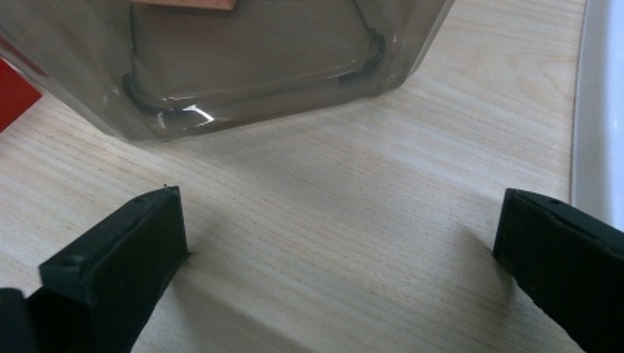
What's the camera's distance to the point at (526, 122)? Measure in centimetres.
Approximately 11.9 cm.

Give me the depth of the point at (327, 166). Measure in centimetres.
Roughly 11.1 cm.

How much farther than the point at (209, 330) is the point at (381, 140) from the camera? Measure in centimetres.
Depth difference is 2.8 cm.

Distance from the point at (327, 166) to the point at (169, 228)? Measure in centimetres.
Looks like 5.5 cm.

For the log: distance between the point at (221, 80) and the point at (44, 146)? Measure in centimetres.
Close to 6.7 cm.

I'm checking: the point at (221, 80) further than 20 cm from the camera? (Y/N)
N

